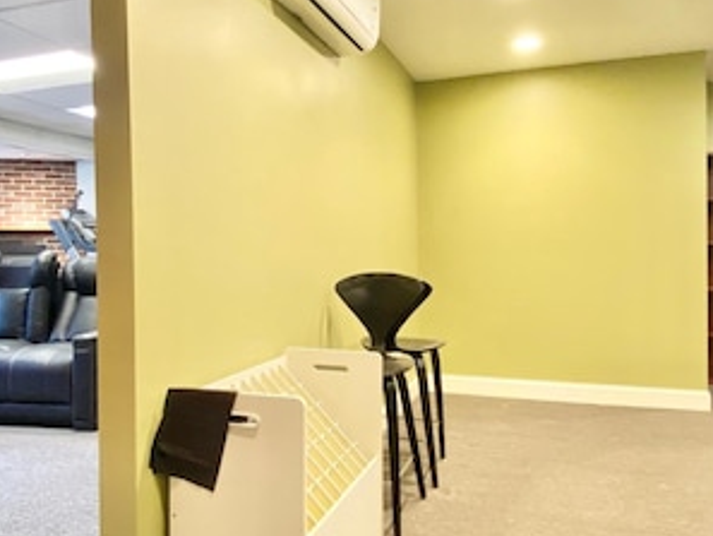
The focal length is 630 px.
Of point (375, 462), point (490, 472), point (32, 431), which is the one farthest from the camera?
point (32, 431)

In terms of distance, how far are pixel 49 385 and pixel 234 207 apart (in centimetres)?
250

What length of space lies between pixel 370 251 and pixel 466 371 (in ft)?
5.06

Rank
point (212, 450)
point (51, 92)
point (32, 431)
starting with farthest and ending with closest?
point (51, 92), point (32, 431), point (212, 450)

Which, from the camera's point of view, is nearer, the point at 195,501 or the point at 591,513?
the point at 195,501

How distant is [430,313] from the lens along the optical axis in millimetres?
4706

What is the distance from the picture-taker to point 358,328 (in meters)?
3.33

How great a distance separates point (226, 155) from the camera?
80.1 inches

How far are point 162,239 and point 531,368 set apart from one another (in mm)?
3422

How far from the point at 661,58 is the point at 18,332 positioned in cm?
497

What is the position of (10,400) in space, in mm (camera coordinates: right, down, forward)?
(-2193, 836, 3885)

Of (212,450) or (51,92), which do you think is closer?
(212,450)

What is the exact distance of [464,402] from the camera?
14.4 feet

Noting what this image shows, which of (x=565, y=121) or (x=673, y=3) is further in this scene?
(x=565, y=121)

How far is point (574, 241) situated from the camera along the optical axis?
438 centimetres

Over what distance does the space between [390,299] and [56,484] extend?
5.93 feet

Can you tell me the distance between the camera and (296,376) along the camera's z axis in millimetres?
2424

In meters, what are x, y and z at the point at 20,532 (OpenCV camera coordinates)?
(-1.32, 1.03, 2.40)

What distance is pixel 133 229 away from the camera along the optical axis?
5.21 ft

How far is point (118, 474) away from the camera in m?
1.62

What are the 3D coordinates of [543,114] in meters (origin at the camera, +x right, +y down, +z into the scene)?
(1.30, -1.08, 4.44)

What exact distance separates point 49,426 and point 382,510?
2.50 meters

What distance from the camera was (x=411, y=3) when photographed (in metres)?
3.26
